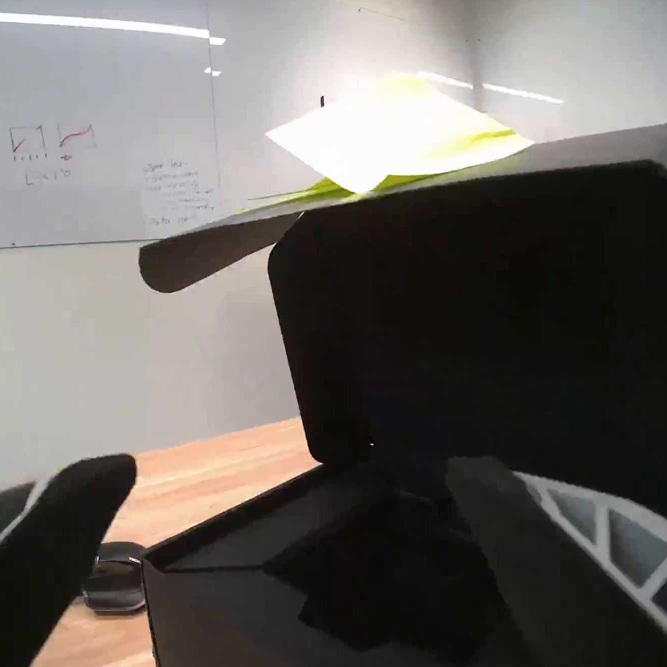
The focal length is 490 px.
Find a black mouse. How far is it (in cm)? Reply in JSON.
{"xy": [114, 573], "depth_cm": 43.6}
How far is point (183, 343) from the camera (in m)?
2.181
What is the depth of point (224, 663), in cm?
20.9
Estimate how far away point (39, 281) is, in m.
1.876
